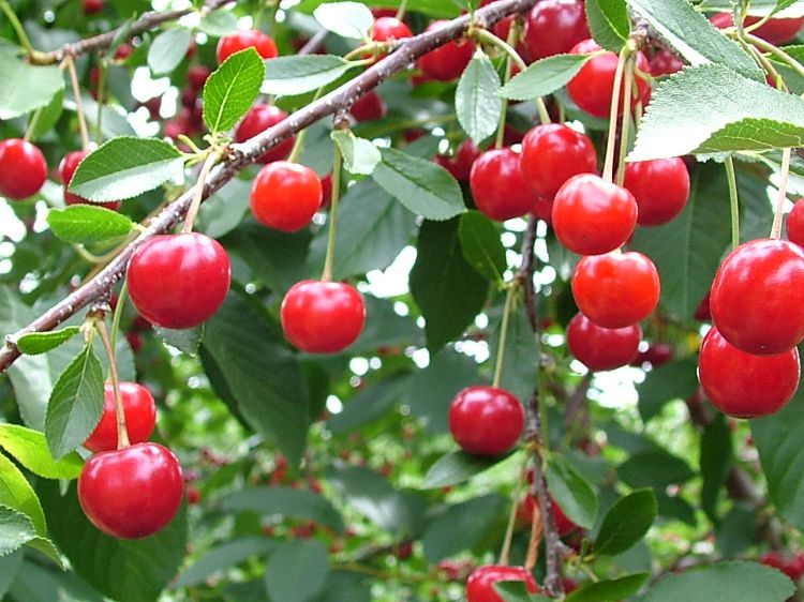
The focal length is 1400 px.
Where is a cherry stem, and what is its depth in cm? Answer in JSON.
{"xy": [614, 116], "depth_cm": 29.0}
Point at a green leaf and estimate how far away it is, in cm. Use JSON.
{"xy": [444, 285], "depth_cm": 42.9}
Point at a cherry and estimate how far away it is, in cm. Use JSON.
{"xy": [131, 490], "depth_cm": 28.5}
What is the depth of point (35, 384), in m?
0.36
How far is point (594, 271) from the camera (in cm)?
29.9
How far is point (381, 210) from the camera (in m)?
0.45
